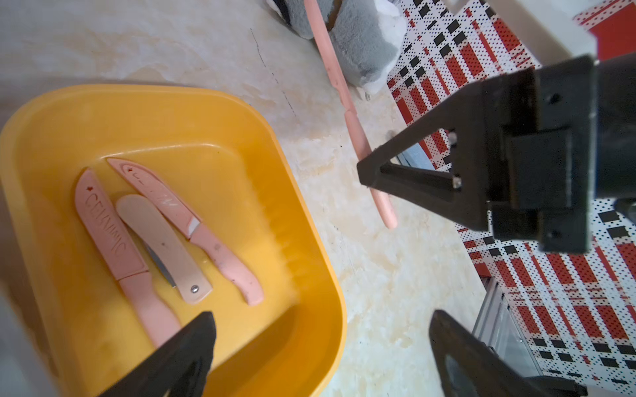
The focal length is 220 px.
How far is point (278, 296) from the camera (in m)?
0.232
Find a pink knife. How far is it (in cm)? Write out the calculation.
Position in the image: (140, 177)
Edges: (124, 159), (262, 300)
Span in the image = sqrt((262 - 124)^2 + (300 - 159)^2) = 197 px
Real span: about 17.0 cm
Depth = focal length * real span / span in the image = 220 * 17.0 / 197 = 19.0 cm
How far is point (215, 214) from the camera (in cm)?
22.2
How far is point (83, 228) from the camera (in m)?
0.163
